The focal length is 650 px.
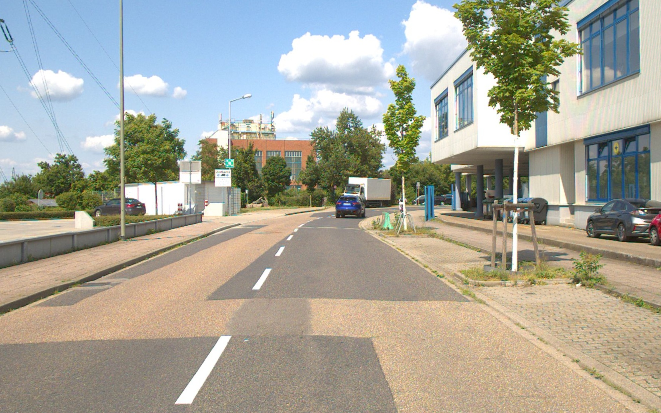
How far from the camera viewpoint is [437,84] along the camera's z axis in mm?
52508

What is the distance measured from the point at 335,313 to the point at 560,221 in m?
28.5

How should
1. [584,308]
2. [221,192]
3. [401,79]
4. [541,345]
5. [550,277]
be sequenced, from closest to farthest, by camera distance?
[541,345]
[584,308]
[550,277]
[401,79]
[221,192]

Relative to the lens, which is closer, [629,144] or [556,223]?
[629,144]

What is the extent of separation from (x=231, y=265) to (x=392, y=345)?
8085mm

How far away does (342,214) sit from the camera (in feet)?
158

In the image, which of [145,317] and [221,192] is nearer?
[145,317]

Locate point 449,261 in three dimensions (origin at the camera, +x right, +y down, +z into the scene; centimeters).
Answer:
(284, 125, 1556)

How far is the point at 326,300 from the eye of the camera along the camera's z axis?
9.15m

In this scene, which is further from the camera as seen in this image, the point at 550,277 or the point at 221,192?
the point at 221,192

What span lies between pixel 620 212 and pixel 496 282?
44.7 ft

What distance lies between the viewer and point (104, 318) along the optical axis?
8.07 m

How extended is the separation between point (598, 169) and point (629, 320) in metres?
23.5

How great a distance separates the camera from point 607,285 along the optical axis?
10232 millimetres

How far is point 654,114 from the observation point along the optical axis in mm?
23577

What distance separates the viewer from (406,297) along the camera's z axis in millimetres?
9744

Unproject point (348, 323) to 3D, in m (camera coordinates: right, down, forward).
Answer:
(0.20, 1.29, 7.52)

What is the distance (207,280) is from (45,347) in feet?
16.4

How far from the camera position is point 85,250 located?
17.1m

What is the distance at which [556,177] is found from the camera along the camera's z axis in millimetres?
34665

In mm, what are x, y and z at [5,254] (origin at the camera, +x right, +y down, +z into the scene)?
(-6856, 953, 13714)

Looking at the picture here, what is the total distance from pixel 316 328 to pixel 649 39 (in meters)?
21.7

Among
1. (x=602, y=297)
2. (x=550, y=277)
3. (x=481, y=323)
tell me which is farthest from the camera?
(x=550, y=277)
